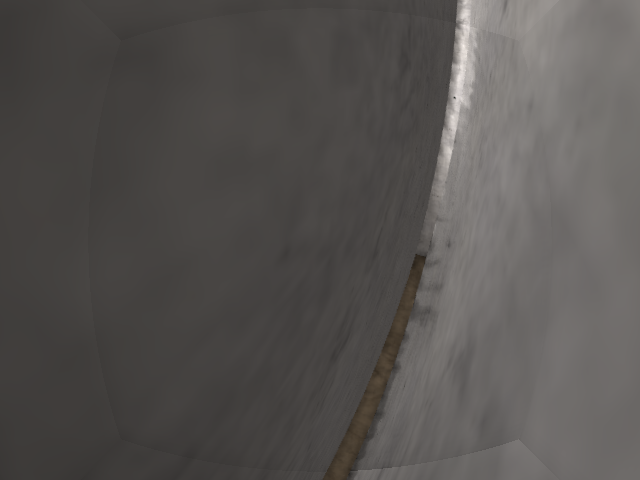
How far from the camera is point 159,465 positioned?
0.069m

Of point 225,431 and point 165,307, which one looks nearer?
point 165,307

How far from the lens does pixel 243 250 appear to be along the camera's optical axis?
9.3cm

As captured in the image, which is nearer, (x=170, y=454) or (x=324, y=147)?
(x=170, y=454)

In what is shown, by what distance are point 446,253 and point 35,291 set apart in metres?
0.581

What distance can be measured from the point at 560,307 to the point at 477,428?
62mm

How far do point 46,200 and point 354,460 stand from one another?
5.039 ft

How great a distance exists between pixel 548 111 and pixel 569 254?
79 mm

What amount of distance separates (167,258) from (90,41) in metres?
0.050

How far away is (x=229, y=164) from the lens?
7.5cm

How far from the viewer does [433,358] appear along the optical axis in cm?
27.9

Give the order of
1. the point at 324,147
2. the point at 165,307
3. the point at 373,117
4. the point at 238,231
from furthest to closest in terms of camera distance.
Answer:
1. the point at 373,117
2. the point at 324,147
3. the point at 238,231
4. the point at 165,307

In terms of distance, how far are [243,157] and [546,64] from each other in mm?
154

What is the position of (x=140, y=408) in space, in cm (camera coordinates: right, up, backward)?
(-4.9, -4.6, -6.1)

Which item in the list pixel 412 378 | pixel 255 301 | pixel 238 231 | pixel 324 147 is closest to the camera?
pixel 238 231

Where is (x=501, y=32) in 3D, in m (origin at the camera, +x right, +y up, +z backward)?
(0.211, 0.242, -0.237)

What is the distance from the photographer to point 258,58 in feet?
0.232

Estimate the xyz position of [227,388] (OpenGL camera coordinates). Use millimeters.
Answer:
(-37, -59, -104)

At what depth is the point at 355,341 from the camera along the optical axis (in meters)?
0.408

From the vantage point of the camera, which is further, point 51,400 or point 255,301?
point 255,301

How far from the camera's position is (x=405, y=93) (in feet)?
0.910

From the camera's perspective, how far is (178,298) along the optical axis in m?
0.070

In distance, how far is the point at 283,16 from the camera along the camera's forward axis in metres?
0.072
